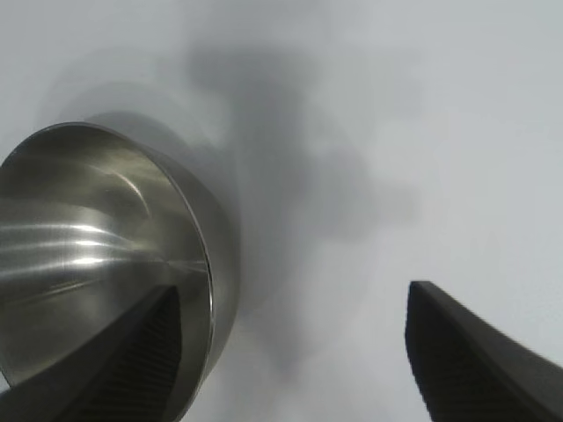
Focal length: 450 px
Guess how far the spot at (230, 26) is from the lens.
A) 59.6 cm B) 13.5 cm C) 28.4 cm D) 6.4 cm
C
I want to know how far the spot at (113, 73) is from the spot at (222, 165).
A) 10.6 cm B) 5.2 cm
A
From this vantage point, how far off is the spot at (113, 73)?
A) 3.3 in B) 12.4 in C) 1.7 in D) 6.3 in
B
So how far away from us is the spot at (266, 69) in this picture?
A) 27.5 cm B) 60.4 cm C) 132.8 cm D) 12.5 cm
A
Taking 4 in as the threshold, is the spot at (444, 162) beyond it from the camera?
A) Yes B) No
A
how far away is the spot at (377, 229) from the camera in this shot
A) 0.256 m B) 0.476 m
A
